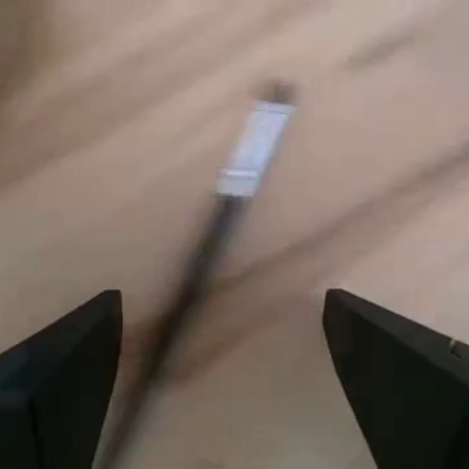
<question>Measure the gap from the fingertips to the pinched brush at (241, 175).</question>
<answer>around 1.5 inches</answer>
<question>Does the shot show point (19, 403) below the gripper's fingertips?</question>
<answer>yes</answer>
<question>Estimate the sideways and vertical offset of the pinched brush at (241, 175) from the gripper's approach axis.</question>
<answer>0.2 inches to the right and 1.2 inches up</answer>
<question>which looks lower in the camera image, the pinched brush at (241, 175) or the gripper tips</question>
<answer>the gripper tips</answer>
